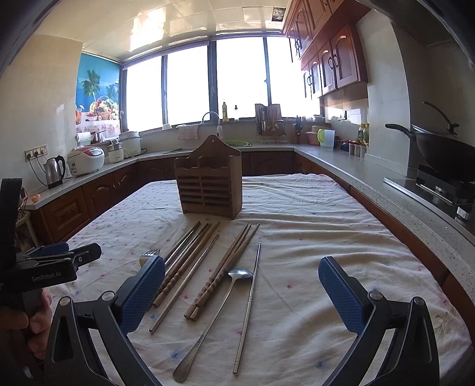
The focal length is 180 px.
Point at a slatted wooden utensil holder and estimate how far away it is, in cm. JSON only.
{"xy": [209, 183], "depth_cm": 38.9}
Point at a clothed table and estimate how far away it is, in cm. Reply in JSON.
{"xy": [321, 226], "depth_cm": 34.5}
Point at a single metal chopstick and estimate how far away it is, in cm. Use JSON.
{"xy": [250, 300], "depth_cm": 19.8}
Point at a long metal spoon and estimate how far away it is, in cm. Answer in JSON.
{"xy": [220, 309], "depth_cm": 18.7}
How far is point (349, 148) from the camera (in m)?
1.019
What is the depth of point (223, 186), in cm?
38.3
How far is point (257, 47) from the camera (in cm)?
162.0
